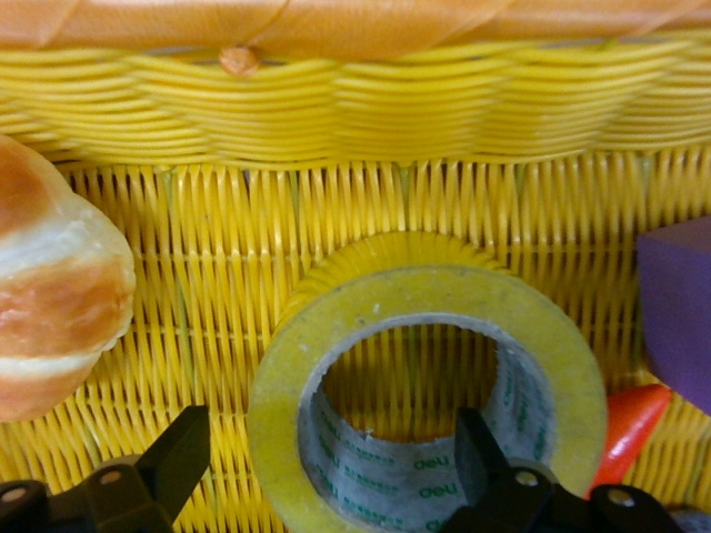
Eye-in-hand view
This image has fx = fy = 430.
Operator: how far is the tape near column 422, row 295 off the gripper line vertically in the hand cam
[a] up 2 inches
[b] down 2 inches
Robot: a
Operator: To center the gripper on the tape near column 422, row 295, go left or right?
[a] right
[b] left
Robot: a
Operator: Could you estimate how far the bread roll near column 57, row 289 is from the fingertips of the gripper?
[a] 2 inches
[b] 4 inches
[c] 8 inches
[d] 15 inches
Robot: b
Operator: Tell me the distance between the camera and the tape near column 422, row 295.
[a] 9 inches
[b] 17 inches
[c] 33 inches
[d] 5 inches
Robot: d
